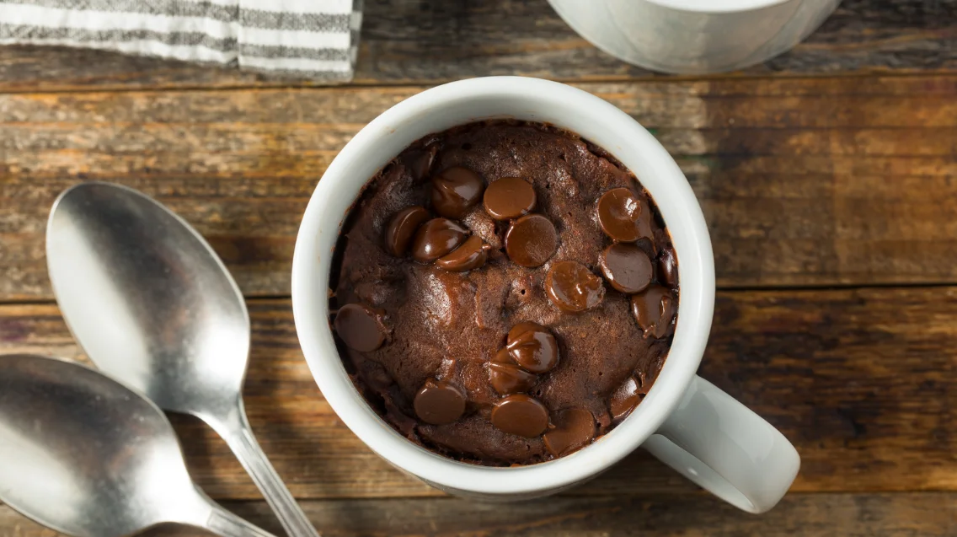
How far do you reckon the chocolate mug cake near (502, 292) is from the mug handle near (725, 448)? Roughly 2.3 inches in a straight line.
Set the gripper width for the chocolate chip near (626, 267): how wide is it? Approximately 0.5 inches.
How wide is the white ceramic mug near (670, 398), so I know how far to open the claw? Something like 3.2 inches.
Edge to edge, how wide is the chocolate mug cake? Roughly 2.8 inches.
Please estimate how far the chocolate chip near (626, 267) lies from the white ceramic mug near (670, 398). The distance is about 1.1 inches.
